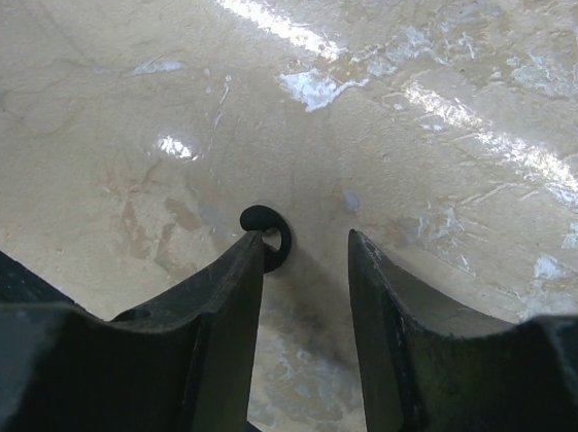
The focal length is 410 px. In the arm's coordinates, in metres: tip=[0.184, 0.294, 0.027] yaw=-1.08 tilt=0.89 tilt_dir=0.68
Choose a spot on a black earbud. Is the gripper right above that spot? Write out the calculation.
Black earbud: pixel (270, 231)
Where the gripper would land: (313, 234)
Error right in the picture ≈ -0.018 m
Error up in the picture ≈ 0.000 m
Picture right, in the arm's axes = (cos(yaw), sin(yaw)) = (cos(-1.08), sin(-1.08)) = (0.471, -0.882)
Picture up, in the arm's axes = (-sin(yaw), cos(yaw)) = (0.882, 0.471)
Move = error right × picture right + error up × picture up = -0.018 × (0.471, -0.882) + 0.000 × (0.882, 0.471) = (-0.008, 0.016) m
Target = tip + move = (0.184, 0.294) + (-0.008, 0.016) = (0.176, 0.310) m
Distance to move = √((-0.008)² + 0.016²) = 0.018 m
Lined up (within 0.02 m)? 0.018 < 0.02, so yes
